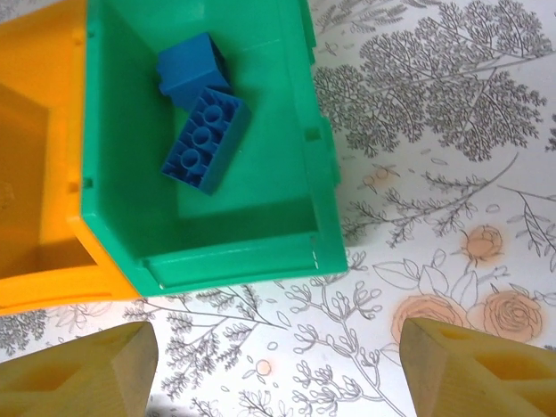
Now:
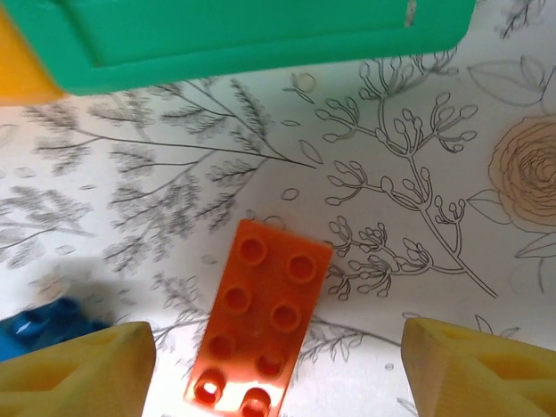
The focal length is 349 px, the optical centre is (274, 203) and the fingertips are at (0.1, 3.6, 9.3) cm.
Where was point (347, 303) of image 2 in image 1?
out of view
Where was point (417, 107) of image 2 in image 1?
[345, 290]
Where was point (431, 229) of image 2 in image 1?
[359, 369]
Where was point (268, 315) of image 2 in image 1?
out of view
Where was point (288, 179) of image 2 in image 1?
[271, 336]
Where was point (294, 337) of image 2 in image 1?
out of view
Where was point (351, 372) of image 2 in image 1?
out of view
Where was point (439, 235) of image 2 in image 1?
[365, 374]
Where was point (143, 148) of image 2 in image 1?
[185, 315]
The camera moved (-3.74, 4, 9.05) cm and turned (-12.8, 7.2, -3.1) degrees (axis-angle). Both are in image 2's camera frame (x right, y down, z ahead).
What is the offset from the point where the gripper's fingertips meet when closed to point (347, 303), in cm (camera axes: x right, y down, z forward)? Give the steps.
In image 1: out of view, so can't triangulate
Depth by eye ≈ 12.6 cm
Right of the camera = (x - centre x) × depth / focal length = (347 - 274) × 12.6 / 349 = 2.6 cm
Down from the camera = (y - centre y) × depth / focal length = (303 - 203) × 12.6 / 349 = 3.6 cm
Offset = (right, down, depth) - fingertips = (2.6, 3.6, 12.6) - (0.1, 3.6, 9.3) = (2.5, 0.0, 3.3) cm
Would the fingertips close on that exact spot? no
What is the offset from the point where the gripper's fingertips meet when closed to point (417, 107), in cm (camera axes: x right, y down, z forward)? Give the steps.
In image 1: (345, 290)
Lens distortion: small
Corrected for the turn = (345, 290) rotated by (12.8, -7.2, 3.1) degrees = (296, 212)
Disparity in x = 296 - 417 = -121 px
Pixels from centre = 296 - 274 = 22 px
Depth = (focal length × move right - pixels from centre × move ahead) / disparity = (349 × (-3.74) - 22 × 9.05) / (-121) = (-1305.26 - 199.1) / (-121) = -1504.36 / (-121) = 12.4 cm
Right of the camera = (x - centre x) × depth / focal length = (417 - 274) × 12.4 / 349 = 5.1 cm
Down from the camera = (y - centre y) × depth / focal length = (107 - 203) × 12.4 / 349 = -3.4 cm
Offset = (right, down, depth) - fingertips = (5.1, -3.4, 12.4) - (0.1, 3.6, 9.3) = (5.0, -7.0, 3.1) cm
Would the fingertips close on that exact spot? no
